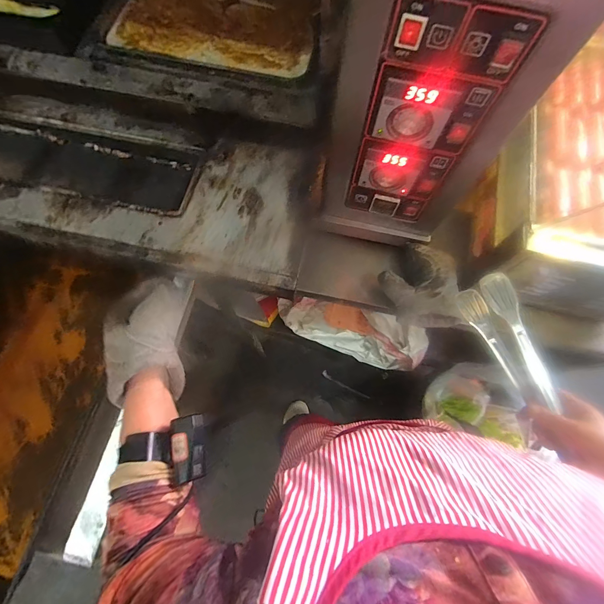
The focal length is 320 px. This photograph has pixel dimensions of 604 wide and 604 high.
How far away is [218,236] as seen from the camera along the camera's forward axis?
49.0 centimetres

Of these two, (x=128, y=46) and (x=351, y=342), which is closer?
(x=128, y=46)

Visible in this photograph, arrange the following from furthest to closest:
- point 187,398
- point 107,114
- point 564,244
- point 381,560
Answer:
point 187,398
point 564,244
point 107,114
point 381,560

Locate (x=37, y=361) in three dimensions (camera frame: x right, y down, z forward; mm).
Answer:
(-517, 116, 626)

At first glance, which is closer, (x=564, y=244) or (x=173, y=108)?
(x=173, y=108)

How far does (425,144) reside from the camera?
46.3 cm

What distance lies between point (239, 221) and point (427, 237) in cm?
42.4

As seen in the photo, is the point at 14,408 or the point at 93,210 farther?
the point at 14,408

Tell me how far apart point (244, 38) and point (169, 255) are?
450 millimetres

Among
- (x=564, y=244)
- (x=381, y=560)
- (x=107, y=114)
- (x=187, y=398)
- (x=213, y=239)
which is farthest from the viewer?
(x=187, y=398)

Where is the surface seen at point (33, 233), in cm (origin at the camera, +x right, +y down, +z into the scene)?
(-41.1, -10.4, 48.9)

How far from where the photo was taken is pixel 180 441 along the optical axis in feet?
1.190

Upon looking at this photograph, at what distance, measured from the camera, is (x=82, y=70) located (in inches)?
23.37

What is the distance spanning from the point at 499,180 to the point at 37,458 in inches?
40.43

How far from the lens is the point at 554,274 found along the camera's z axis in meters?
0.685

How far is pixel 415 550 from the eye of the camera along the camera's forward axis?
0.202 m

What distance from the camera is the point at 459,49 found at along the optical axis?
34.6 centimetres

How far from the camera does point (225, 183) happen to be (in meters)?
0.521

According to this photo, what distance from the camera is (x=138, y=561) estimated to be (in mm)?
296

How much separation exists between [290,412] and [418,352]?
54.2cm

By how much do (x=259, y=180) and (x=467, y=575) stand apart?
0.521 meters

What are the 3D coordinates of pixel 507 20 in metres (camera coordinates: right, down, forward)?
(0.202, -0.277, 0.314)

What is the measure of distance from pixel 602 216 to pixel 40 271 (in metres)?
1.112
